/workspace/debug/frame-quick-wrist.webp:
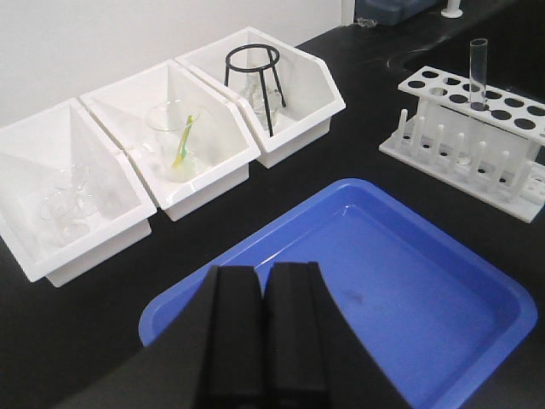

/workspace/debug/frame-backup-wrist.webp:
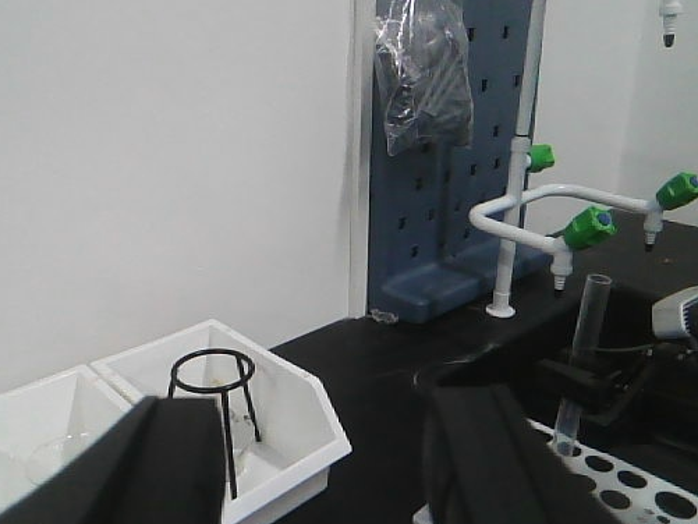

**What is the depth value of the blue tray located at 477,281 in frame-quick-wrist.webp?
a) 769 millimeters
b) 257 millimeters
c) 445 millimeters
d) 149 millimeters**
c)

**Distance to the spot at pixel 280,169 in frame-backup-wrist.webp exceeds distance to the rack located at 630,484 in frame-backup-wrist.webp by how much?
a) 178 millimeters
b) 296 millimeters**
b)

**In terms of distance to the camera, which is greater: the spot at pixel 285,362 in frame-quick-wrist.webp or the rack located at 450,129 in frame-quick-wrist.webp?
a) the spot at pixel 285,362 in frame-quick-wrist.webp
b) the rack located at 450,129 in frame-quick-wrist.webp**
b)

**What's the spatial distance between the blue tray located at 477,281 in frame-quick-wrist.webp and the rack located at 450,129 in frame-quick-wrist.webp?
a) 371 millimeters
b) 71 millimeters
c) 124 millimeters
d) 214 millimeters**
d)

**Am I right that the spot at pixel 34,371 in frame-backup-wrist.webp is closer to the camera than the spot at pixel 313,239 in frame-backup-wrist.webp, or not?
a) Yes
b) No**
a)

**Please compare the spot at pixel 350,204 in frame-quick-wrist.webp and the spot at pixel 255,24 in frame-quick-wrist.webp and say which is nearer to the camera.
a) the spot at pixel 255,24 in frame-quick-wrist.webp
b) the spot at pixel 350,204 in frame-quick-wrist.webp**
b)

